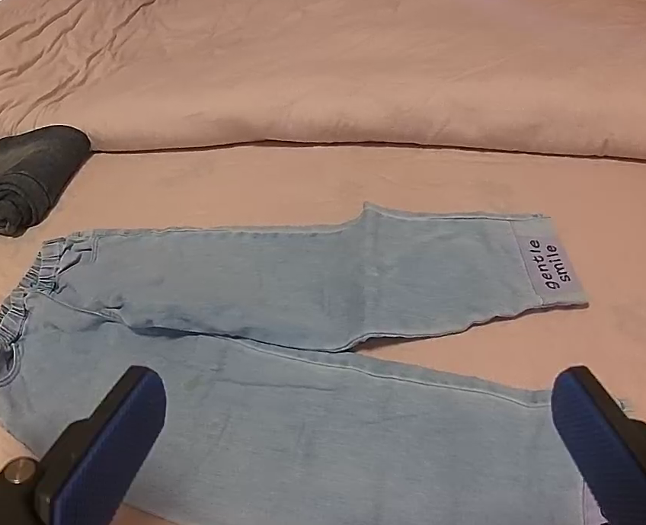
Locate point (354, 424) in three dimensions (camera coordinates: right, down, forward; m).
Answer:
(0.025, 0.137, 0.379)

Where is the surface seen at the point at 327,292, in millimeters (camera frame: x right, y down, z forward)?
(5, 31, 483)

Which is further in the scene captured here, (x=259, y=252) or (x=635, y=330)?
(x=259, y=252)

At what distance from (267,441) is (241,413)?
0.126ft

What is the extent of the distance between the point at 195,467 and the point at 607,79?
74.0cm

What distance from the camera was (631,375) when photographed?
347mm

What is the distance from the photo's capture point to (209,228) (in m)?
0.570

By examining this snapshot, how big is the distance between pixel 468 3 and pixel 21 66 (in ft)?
3.434

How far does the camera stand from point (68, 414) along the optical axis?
0.415m

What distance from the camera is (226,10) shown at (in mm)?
1024

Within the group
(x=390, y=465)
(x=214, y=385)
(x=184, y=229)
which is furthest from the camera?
(x=184, y=229)

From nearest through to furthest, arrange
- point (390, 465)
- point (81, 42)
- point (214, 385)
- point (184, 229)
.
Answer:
1. point (390, 465)
2. point (214, 385)
3. point (184, 229)
4. point (81, 42)

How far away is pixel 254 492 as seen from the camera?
0.353 m

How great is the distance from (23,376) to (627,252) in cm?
70.1

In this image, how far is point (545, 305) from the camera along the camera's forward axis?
42.7cm

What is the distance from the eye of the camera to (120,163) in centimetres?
72.0

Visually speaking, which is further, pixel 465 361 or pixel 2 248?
pixel 2 248

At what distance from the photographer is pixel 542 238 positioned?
49.1 centimetres

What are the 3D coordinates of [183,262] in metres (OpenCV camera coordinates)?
(-0.167, 0.002, 0.540)

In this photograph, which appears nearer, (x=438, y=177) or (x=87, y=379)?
(x=87, y=379)

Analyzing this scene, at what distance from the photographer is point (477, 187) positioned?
1.870 ft

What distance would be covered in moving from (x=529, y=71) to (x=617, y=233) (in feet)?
1.006

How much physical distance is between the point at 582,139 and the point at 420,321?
36.3cm
